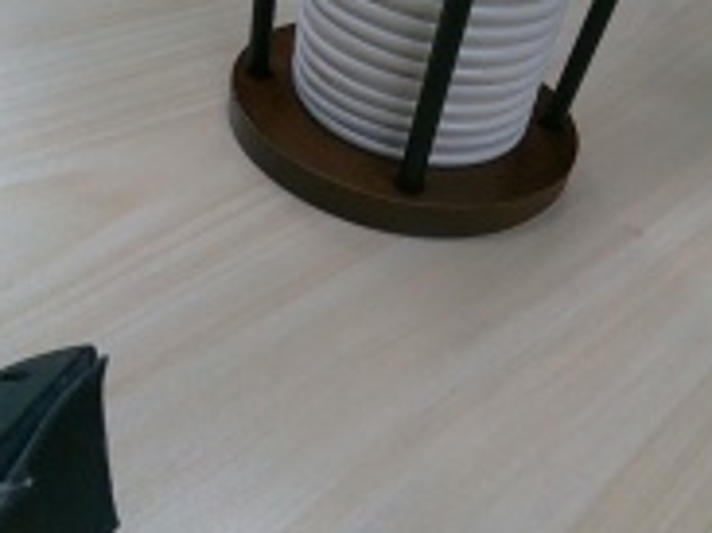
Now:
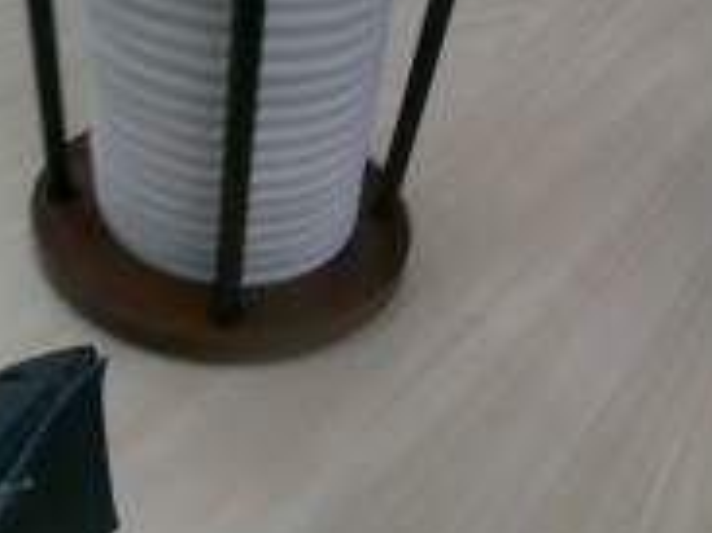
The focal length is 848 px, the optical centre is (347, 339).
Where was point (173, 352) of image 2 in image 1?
[355, 215]
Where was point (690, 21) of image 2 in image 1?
out of view
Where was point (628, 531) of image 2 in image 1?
out of view
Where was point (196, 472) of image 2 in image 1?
[376, 315]
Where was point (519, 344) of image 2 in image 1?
[674, 256]
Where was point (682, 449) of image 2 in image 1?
out of view
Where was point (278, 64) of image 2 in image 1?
out of view
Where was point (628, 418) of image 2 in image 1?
out of view
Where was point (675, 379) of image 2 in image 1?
out of view
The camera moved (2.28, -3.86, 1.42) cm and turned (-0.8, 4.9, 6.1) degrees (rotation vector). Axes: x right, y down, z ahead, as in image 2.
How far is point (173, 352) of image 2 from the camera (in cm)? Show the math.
Same point in image 1: (355, 215)
Lens distortion: small
With the camera's turn undone = (355, 215) rotated by (0.8, -4.9, -6.1) degrees = (268, 206)
Shift in y = 206 − 352 = -146 px
Pixels from centre = 206 − 339 = -133 px
Depth = (focal length × move down − pixels from centre × move ahead) / shift = (848 × (-3.86) − (-133) × 1.42) / (-146) = (-3273.28 − (-188.86)) / (-146) = -3084.42 / (-146) = 21.1 cm
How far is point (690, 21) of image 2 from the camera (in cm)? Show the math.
Same point in image 1: out of view, so can't triangulate
Depth by eye ≈ 43.9 cm
